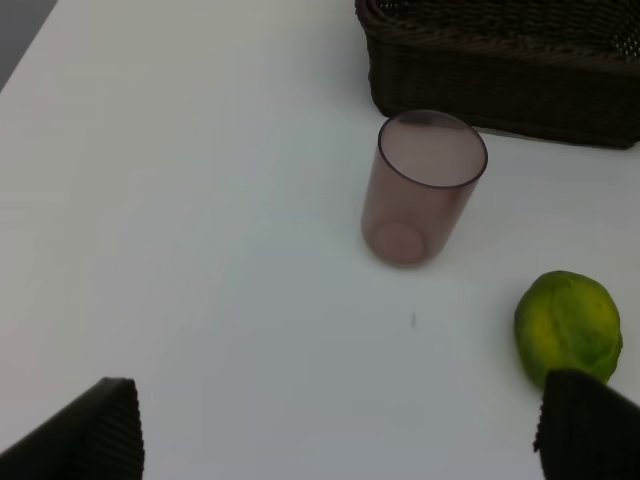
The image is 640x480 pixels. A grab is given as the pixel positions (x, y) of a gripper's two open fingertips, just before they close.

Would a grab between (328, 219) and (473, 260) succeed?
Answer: No

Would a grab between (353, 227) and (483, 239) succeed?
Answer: No

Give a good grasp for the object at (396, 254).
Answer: [[356, 157], [489, 201]]

